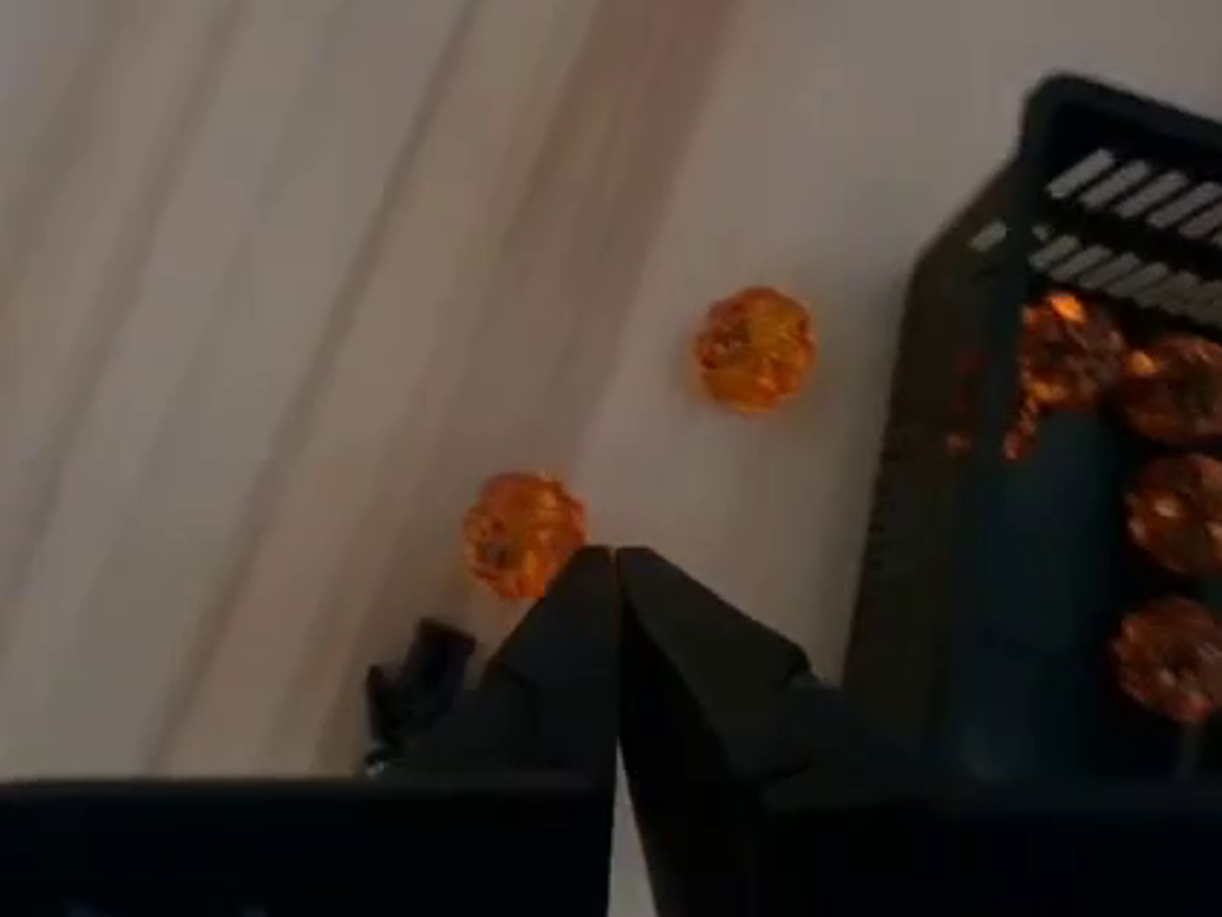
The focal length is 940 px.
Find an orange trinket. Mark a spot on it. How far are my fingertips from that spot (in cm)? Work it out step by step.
Where the fingertips would meet: pixel (638, 595), depth: about 11.0 cm
Orange trinket: pixel (523, 532), depth: about 16.4 cm
Ahead = object depth - fingertip depth = 16.4 - 11.0 = 5.4 cm
Right of the fingertips: about -1.5 cm
Down from the fingertips: about -0.2 cm
Total distance = sqrt(ahead^2 + right^2 + down^2) = sqrt(5.4^2 + (-1.5)^2 + (-0.2)^2) = 5.6 cm
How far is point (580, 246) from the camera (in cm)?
18.1
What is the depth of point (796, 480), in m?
0.185
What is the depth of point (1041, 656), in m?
0.190
